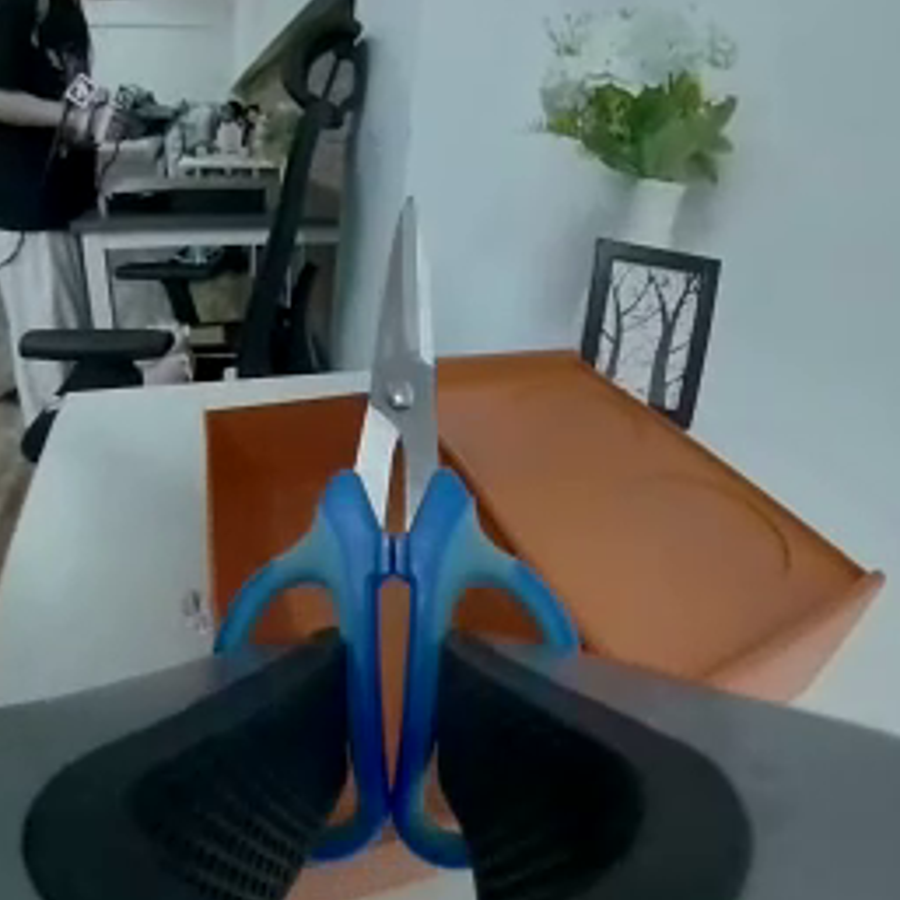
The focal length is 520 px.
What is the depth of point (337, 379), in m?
0.480
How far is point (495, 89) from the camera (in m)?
0.725
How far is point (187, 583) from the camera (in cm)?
25.0
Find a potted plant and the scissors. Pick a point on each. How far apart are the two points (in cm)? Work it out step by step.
Potted plant: pixel (628, 85), depth ≈ 33.2 cm
Scissors: pixel (348, 555), depth ≈ 11.1 cm
Offset across the image ≈ 30.7 cm
Depth offset = 33.2 − 11.1 = 22.1 cm
Total distance = √(offset across the image² + depth offset²) = √(30.7² + 22.1²) = 37.8 cm
